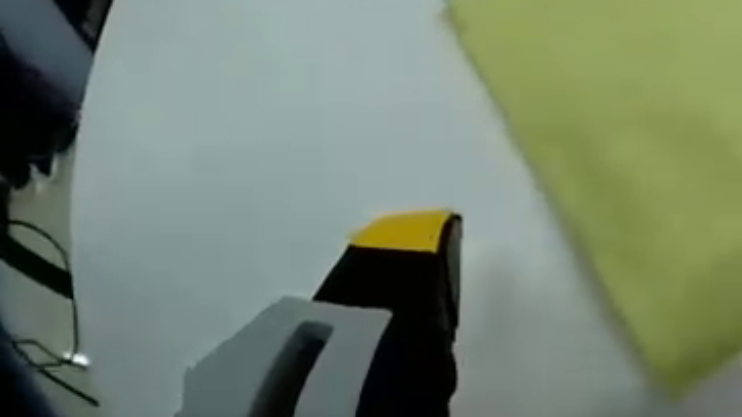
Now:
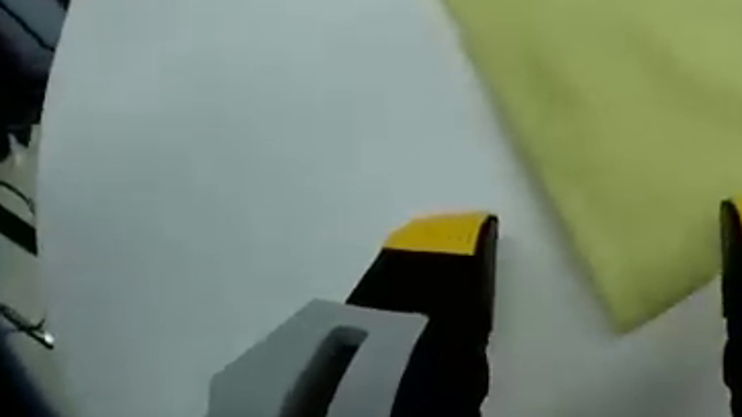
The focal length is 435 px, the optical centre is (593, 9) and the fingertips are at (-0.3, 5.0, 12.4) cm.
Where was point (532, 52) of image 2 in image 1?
[570, 125]
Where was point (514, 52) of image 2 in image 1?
[552, 125]
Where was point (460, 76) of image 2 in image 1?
[499, 151]
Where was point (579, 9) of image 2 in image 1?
[615, 81]
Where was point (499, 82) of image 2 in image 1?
[539, 156]
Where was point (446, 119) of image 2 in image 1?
[487, 193]
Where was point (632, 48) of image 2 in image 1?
[669, 117]
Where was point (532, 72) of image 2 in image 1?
[571, 147]
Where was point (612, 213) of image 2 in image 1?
[651, 277]
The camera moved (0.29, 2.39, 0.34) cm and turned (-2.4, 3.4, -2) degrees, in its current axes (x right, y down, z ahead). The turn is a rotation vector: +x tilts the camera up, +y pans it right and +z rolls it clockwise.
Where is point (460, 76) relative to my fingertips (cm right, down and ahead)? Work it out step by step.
In image 1: (499, 151)
Lens distortion: too large to triangulate
Depth by eye ≈ 17.2 cm
Right of the camera ≈ -5.4 cm
Down from the camera ≈ 2.8 cm
Offset = (right, down, depth) − fingertips = (-5.4, 2.8, 17.2) − (-0.3, 5.0, 12.4) = (-5.1, -2.2, 4.8) cm
Between the fingers? no
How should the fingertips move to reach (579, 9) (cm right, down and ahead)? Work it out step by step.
In image 1: (615, 81)
Lens distortion: small
With the camera's turn undone = (615, 81) rotated by (2.4, -3.4, 2) degrees = (587, 63)
Parallax in y = 63 − 9 = 54 px
Pixels from centre = 63 − 9 = 54 px
Depth = (focal length × move down − pixels from centre × move ahead) / parallax = (435 × 2.39 − 54 × 0.34) / 54 = (1039.65 − 18.36) / 54 = 1021.29 / 54 = 18.9 cm
Right of the camera = (x − centre x) × depth / focal length = (579 − 593) × 18.9 / 435 = -0.6 cm
Down from the camera = (y − centre y) × depth / focal length = (9 − 9) × 18.9 / 435 = 0.0 cm
Offset = (right, down, depth) − fingertips = (-0.6, 0.0, 18.9) − (-0.3, 5.0, 12.4) = (-0.3, -5.0, 6.5) cm
Between the fingers? no
